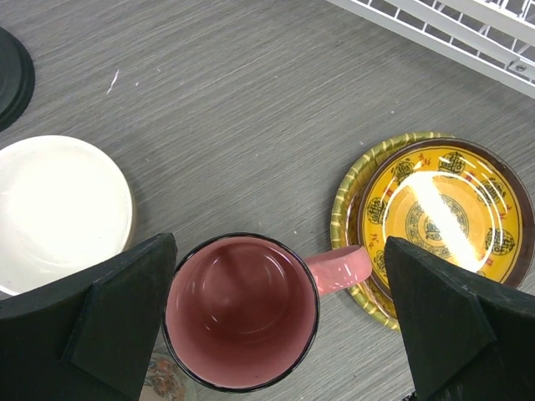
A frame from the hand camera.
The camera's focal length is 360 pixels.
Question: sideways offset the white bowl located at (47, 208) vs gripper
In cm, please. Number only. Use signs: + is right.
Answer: -18.3

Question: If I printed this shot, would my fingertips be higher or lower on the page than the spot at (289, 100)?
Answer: lower

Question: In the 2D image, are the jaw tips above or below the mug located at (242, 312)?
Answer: above

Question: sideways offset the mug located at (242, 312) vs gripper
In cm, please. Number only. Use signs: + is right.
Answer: -3.3

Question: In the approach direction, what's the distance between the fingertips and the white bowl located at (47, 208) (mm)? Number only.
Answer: 95

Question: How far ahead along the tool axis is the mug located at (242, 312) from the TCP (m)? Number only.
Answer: 0.041

